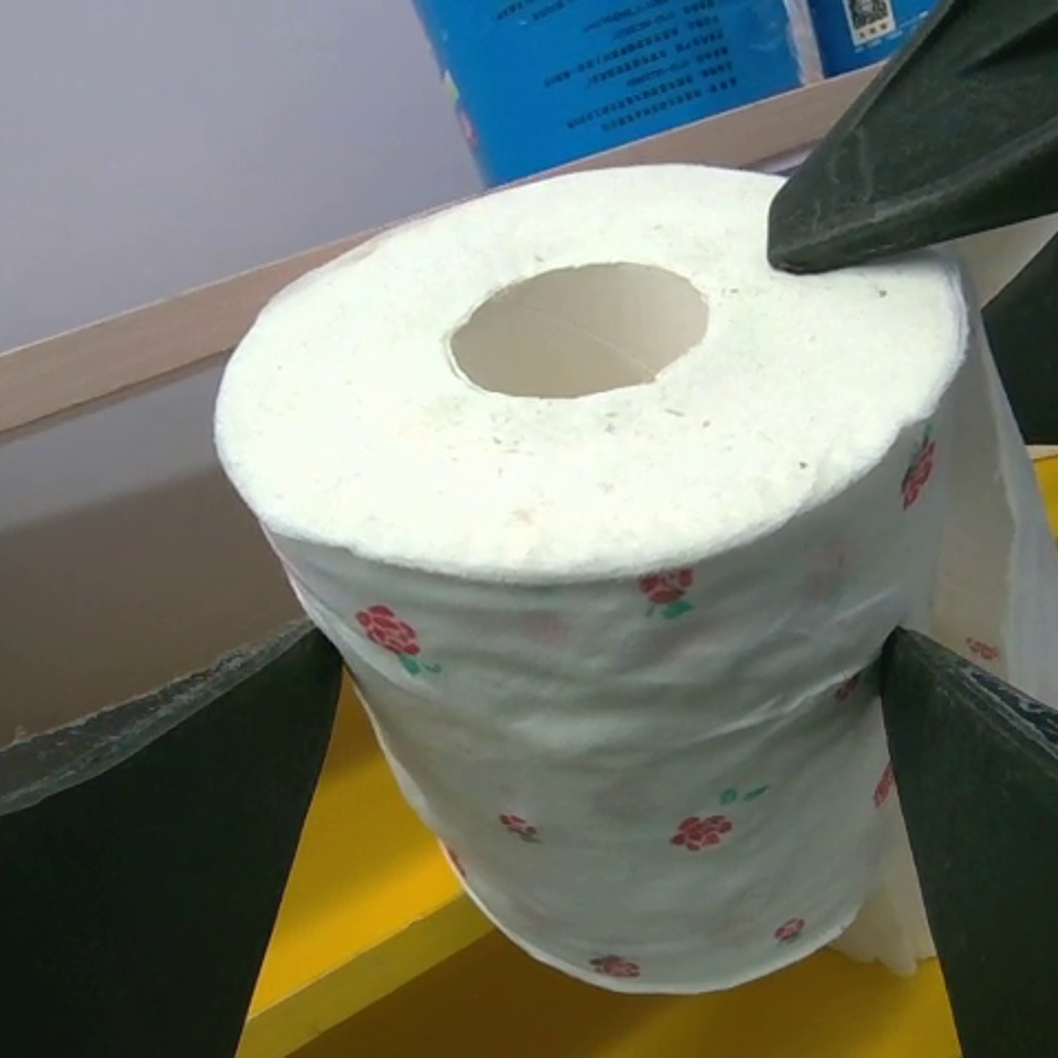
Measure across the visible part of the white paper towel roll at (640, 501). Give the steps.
Physical span: about 13.2 cm
Opposite edges: (523, 186), (807, 951)
Span in pixels = sqrt((807 - 523)^2 + (951 - 186)^2) = 816 px
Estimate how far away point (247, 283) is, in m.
0.170
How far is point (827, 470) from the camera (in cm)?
10.4
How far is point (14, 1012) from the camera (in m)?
0.073
